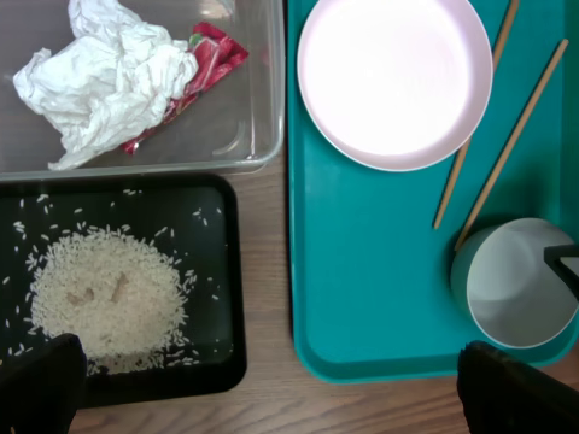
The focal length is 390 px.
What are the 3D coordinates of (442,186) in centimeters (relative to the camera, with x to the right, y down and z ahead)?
(15.1, -3.0, 39.3)

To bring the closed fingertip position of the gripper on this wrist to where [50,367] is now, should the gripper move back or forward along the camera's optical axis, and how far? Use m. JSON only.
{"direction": "back", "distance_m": 0.017}

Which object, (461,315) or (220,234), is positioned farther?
(461,315)

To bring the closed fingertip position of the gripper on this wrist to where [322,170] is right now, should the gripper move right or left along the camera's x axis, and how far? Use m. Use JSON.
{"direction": "right", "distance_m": 0.036}

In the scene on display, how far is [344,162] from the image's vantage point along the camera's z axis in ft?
1.232

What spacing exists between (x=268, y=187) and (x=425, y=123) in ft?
0.537

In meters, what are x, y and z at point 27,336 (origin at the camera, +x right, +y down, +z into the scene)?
(-0.233, 0.106, 0.335)

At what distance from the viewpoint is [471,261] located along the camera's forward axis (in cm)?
37.6

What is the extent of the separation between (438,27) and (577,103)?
0.163 metres

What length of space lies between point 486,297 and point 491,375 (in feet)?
1.188

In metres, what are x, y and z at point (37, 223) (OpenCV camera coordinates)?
(-0.220, 0.006, 0.332)

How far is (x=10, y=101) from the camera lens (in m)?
0.323

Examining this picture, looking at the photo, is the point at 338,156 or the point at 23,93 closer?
the point at 23,93

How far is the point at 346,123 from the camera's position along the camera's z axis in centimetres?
37.0

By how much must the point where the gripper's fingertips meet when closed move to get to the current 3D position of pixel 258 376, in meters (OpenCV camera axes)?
(-0.025, 0.120, 0.281)

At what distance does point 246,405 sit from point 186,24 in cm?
35.9

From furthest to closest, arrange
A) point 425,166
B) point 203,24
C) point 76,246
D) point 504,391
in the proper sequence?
point 425,166 > point 76,246 > point 203,24 > point 504,391

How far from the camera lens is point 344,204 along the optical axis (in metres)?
0.378

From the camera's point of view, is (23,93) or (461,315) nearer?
(23,93)

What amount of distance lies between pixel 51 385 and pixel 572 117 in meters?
0.488

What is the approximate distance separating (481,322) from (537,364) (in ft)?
0.285

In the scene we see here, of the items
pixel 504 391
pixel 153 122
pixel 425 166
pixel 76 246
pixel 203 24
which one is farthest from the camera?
pixel 425 166

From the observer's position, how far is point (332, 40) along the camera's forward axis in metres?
0.362

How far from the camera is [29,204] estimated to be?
12.98 inches

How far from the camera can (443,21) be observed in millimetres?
376

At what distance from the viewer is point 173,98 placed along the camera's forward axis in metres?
0.294

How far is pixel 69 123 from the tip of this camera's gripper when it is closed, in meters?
0.267
